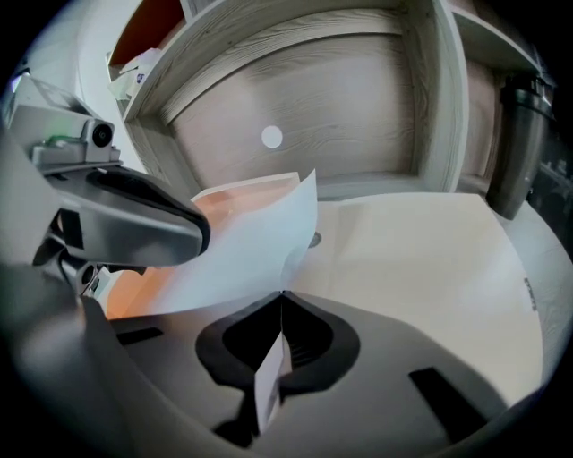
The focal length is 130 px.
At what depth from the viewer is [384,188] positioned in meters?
0.204

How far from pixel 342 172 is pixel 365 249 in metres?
0.218

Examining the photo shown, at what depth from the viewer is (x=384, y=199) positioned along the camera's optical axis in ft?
0.507

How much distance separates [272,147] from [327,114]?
0.446 feet

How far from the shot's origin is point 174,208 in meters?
0.062

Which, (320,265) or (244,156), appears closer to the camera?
(320,265)

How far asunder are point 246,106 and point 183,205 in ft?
0.969

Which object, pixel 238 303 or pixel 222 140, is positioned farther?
pixel 222 140

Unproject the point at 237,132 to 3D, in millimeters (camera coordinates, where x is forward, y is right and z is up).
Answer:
(273, -114, 220)

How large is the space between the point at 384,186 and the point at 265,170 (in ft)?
0.880

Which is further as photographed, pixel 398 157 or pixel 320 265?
pixel 398 157

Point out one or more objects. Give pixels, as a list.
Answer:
- dark cylindrical container (524, 144)

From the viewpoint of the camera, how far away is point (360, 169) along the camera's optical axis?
263mm

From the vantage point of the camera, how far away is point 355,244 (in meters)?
0.131

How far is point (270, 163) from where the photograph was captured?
310mm

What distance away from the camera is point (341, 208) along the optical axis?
0.598 feet

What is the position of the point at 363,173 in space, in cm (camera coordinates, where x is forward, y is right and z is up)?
(26.5, 17.1, 11.7)

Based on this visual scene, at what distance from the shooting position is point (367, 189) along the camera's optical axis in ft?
0.701
